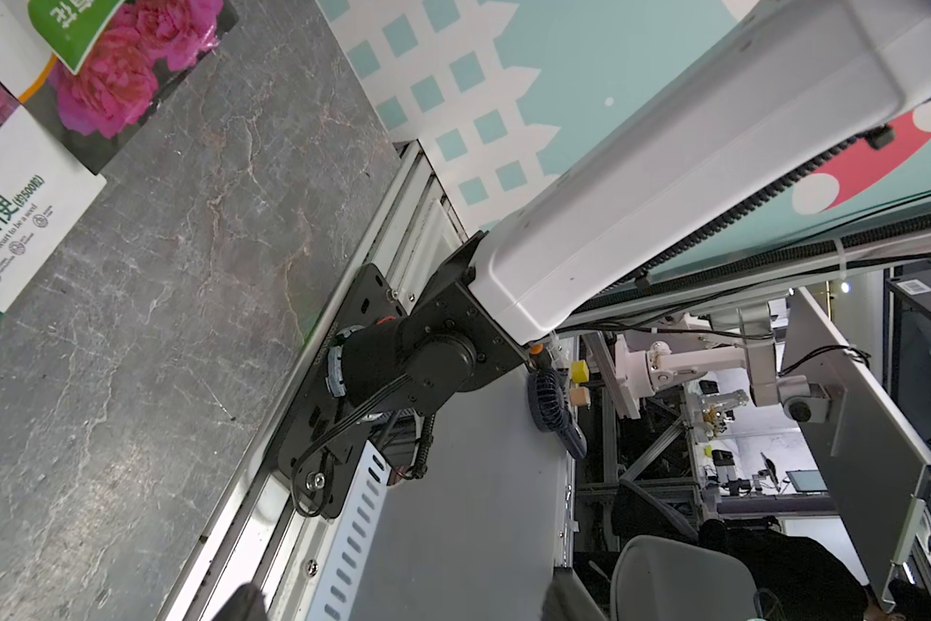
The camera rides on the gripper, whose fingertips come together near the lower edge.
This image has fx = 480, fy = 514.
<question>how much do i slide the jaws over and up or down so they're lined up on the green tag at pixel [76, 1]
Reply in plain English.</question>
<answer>Just 16.5 centimetres to the left and 12.1 centimetres up.</answer>
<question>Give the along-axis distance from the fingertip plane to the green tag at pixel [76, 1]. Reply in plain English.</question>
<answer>That'd be 23.0 centimetres.</answer>
